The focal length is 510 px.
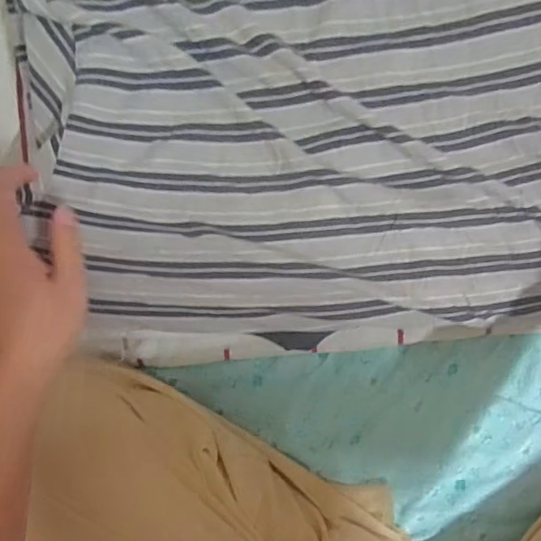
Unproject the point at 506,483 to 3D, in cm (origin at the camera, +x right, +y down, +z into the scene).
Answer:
(23.1, 20.8, 44.2)

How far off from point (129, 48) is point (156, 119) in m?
0.052

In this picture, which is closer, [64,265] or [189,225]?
[64,265]

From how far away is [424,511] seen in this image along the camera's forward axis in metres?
0.462

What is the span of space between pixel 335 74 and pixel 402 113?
6.2 centimetres

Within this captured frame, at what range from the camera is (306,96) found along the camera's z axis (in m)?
0.434

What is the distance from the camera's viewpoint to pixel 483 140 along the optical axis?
1.347 ft

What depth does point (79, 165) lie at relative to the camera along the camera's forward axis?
443 millimetres

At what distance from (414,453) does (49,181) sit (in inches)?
15.38

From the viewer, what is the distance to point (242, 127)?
0.441 m

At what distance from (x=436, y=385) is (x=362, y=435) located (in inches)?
3.42

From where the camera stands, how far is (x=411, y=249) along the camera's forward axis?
41.3cm

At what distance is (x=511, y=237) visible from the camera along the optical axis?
398mm

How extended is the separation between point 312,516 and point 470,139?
36.4 cm

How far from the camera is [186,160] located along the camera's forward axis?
0.448 m

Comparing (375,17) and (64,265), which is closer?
(64,265)

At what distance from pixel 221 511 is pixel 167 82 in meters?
0.351

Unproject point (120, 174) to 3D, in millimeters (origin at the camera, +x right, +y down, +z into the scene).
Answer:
(-113, -70, 449)

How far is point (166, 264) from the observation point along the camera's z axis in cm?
42.1

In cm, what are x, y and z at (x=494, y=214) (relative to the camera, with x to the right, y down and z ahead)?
(18.2, -4.4, 40.0)

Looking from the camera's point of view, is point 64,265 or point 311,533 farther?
point 311,533
